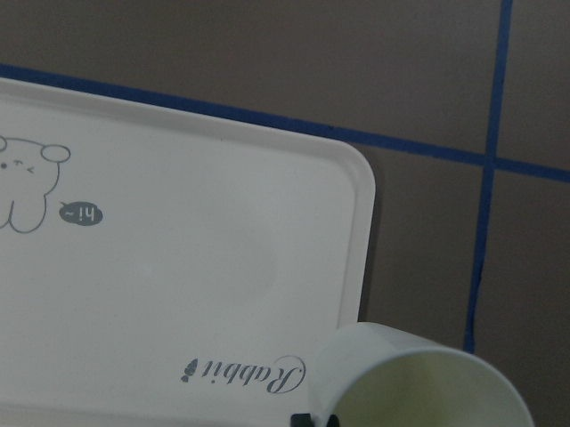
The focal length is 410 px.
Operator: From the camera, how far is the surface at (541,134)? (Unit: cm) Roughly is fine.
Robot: 36cm
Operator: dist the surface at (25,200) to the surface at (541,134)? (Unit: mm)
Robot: 412mm
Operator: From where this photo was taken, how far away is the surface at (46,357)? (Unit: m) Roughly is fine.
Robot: 0.28m
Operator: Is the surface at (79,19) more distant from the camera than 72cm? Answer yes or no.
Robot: no
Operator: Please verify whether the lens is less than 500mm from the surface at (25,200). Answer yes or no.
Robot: yes
